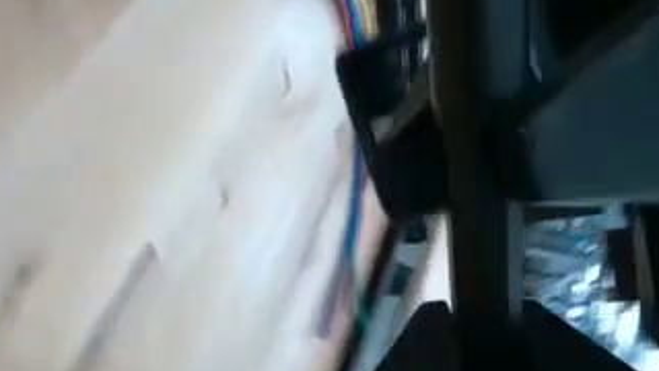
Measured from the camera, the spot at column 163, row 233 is 13.4 inches away.
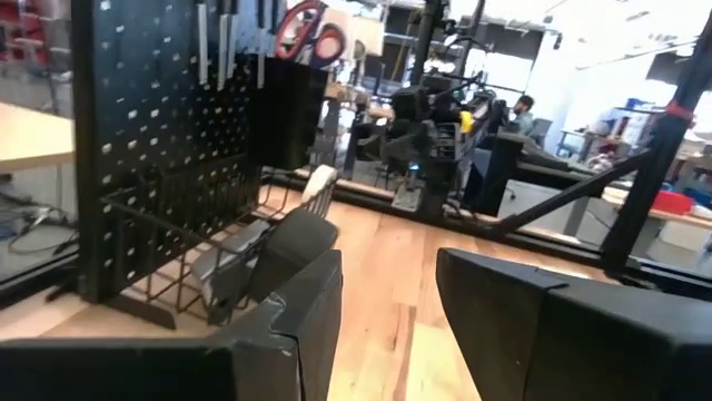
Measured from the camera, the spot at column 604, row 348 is 1.8 inches away.
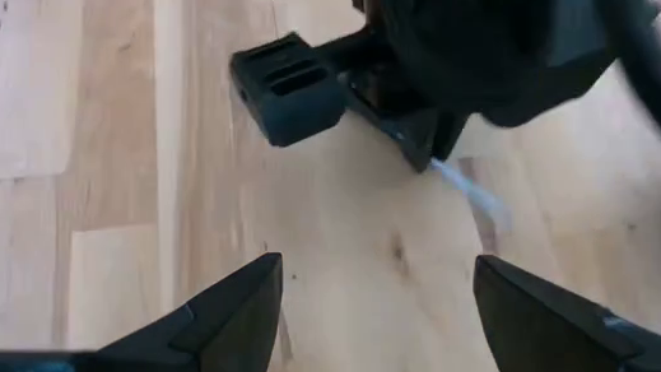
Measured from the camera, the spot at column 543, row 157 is 10.4 inches away.
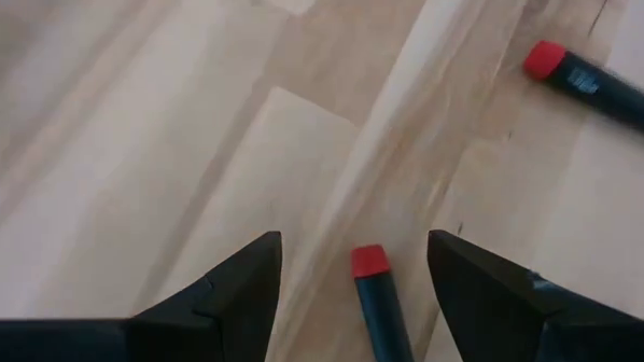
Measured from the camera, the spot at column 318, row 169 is 5.8 inches away.
